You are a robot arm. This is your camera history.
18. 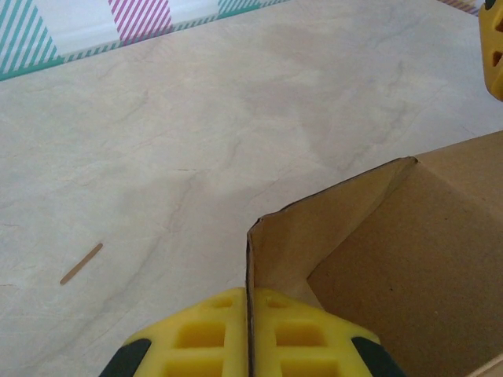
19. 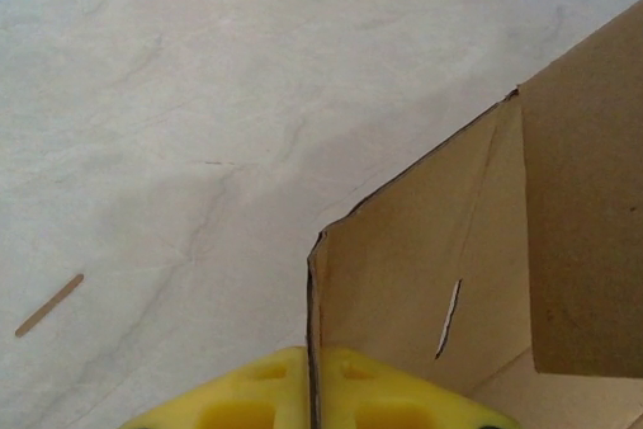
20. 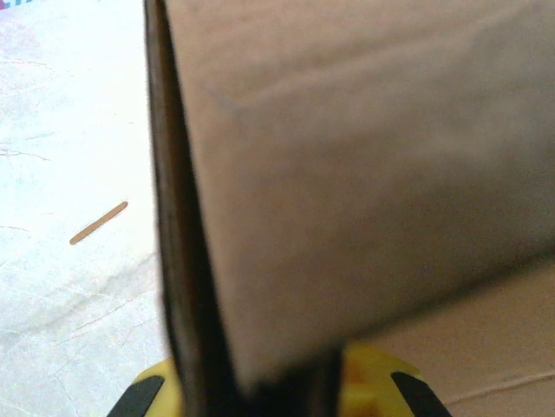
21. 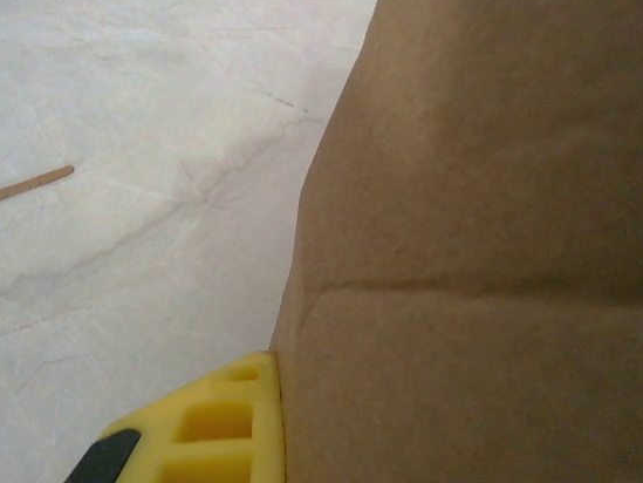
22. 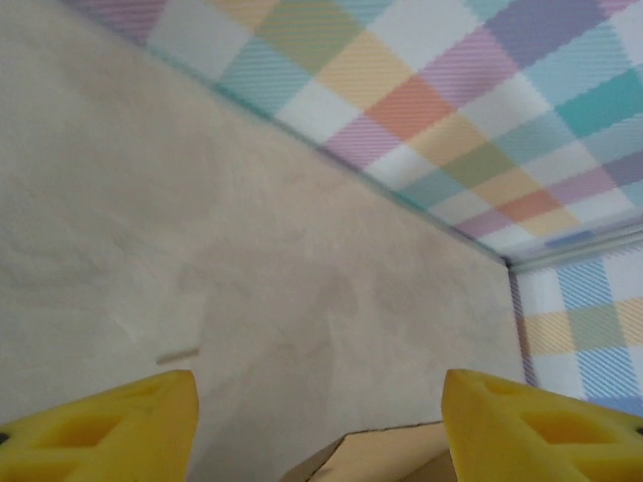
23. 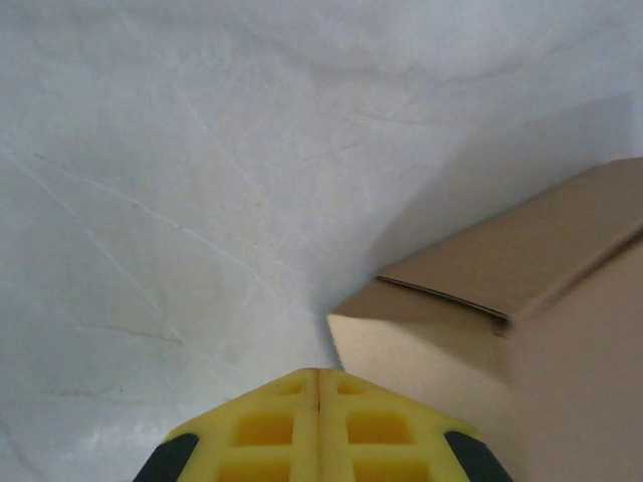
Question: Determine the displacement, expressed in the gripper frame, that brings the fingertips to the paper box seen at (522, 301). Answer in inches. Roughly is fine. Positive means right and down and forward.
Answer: 2, -1, 0

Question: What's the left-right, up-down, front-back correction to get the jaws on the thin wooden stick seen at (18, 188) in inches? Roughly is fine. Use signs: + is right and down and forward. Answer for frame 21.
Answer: -4, 0, 4

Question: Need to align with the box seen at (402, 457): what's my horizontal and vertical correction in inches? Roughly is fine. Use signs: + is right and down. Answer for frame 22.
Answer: 2, 6

